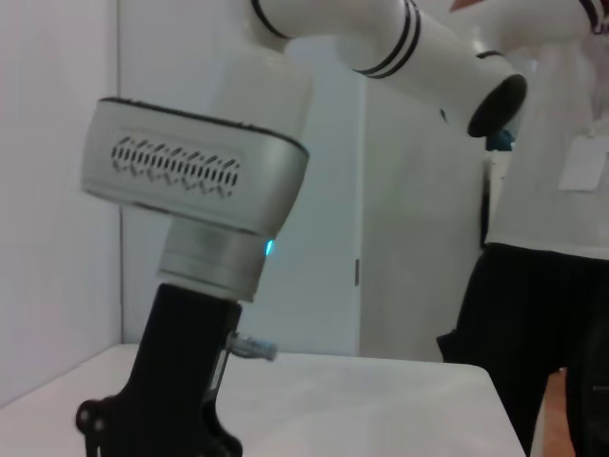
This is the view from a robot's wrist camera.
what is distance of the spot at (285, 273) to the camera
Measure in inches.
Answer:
36.2 inches
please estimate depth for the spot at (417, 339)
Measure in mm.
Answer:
1858 millimetres
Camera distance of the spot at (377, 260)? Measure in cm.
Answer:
184.0 centimetres
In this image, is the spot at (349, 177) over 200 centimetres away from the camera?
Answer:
no
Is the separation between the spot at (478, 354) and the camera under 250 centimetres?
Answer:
yes
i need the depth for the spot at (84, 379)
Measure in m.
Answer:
0.785 metres
